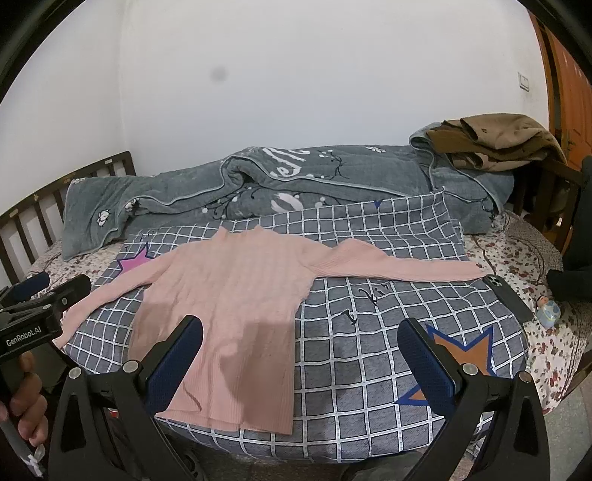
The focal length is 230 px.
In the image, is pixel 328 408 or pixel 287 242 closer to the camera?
pixel 328 408

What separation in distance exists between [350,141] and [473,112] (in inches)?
26.81

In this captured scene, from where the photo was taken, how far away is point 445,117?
0.790m

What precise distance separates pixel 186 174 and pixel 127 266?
428 millimetres

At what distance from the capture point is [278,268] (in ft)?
1.587

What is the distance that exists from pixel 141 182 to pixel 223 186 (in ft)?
1.462

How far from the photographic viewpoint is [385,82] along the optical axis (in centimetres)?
77.5

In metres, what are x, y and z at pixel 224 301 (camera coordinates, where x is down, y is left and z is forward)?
(0.109, 0.130, 0.394)

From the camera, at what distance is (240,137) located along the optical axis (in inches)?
38.83

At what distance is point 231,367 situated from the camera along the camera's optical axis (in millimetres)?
282

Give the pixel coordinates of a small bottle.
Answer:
(549, 312)

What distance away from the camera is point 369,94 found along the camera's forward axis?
0.814 m

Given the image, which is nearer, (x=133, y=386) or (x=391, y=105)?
(x=133, y=386)

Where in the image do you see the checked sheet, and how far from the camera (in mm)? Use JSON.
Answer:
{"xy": [370, 334], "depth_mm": 304}

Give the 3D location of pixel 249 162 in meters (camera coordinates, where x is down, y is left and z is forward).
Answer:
(-0.244, 0.143, 0.679)

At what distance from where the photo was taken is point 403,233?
578 mm

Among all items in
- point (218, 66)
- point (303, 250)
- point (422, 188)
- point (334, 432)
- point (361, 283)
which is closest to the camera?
point (334, 432)

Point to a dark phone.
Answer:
(507, 297)

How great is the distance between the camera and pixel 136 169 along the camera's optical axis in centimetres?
113.1

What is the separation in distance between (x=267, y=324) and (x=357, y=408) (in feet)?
0.605
